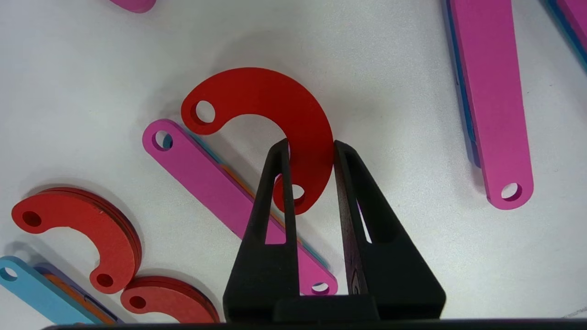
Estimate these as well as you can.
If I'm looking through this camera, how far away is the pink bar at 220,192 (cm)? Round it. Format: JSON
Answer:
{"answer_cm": 14}
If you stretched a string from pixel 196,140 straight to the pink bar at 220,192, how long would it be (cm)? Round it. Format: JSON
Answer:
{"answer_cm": 3}
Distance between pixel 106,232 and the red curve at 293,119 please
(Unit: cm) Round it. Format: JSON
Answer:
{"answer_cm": 12}
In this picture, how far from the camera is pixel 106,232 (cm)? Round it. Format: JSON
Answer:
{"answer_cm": 16}
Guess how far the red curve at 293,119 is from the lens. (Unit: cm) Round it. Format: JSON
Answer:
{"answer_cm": 12}
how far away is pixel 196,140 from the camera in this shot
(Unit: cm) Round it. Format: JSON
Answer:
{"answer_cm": 14}
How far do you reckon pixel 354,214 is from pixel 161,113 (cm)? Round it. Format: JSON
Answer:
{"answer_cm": 11}
